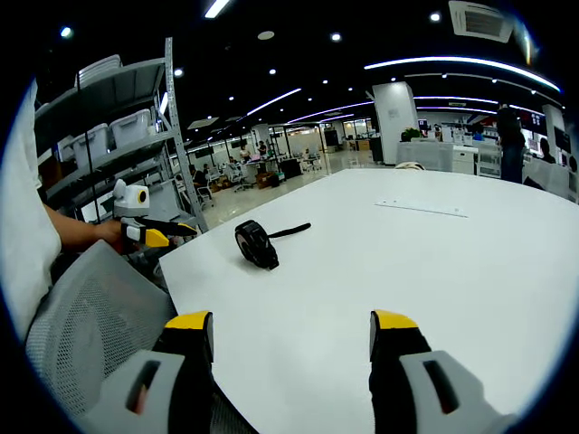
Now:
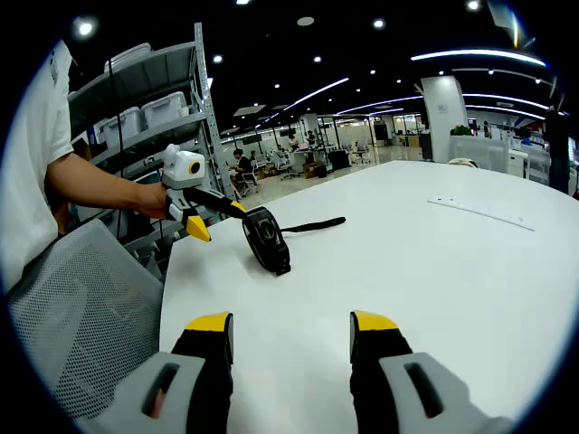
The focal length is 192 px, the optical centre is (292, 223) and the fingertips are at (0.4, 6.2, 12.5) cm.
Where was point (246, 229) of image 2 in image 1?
[241, 238]
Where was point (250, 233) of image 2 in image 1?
[245, 241]
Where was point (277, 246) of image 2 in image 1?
[266, 249]
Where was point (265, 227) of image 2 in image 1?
[259, 234]
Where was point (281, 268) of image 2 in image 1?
[273, 265]
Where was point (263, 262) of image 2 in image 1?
[259, 263]
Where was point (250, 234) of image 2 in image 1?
[245, 242]
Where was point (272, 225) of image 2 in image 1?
[263, 233]
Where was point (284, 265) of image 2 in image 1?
[274, 265]
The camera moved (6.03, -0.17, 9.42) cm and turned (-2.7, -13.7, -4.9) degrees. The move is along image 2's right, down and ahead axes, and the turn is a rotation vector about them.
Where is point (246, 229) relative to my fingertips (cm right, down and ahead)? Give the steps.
In image 1: (241, 238)
Lens distortion: small
With the camera's turn undone = (241, 238) rotated by (2.7, 13.7, 4.9) degrees = (287, 226)
Shift in x = 287 - 246 = 41 px
Pixels from centre = 287 - 292 = -5 px
Depth = (focal length * move right - pixels from centre * move ahead) / shift = (192 * 6.03 - (-5) * 9.42) / 41 = (1157.76 - (-47.1)) / 41 = 1204.86 / 41 = 29.4 cm
Right of the camera ≈ -7.2 cm
Down from the camera ≈ 0.8 cm
Offset = (right, down, depth) - fingertips = (-7.2, 0.8, 29.4) - (0.4, 6.2, 12.5) = (-7.6, -5.4, 16.9) cm
Would closing now pinch that exact spot? no
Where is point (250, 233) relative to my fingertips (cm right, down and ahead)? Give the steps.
In image 1: (245, 241)
Lens distortion: small
With the camera's turn undone = (245, 241) rotated by (2.7, 13.7, 4.9) degrees = (291, 229)
Shift in x = 291 - 250 = 41 px
Pixels from centre = 291 - 292 = -1 px
Depth = (focal length * move right - pixels from centre * move ahead) / shift = (192 * 6.03 - (-1) * 9.42) / 41 = (1157.76 - (-9.42)) / 41 = 1167.18 / 41 = 28.5 cm
Right of the camera ≈ -6.4 cm
Down from the camera ≈ 1.5 cm
Offset = (right, down, depth) - fingertips = (-6.4, 1.5, 28.5) - (0.4, 6.2, 12.5) = (-6.8, -4.7, 16.0) cm
Would closing now pinch that exact spot? no
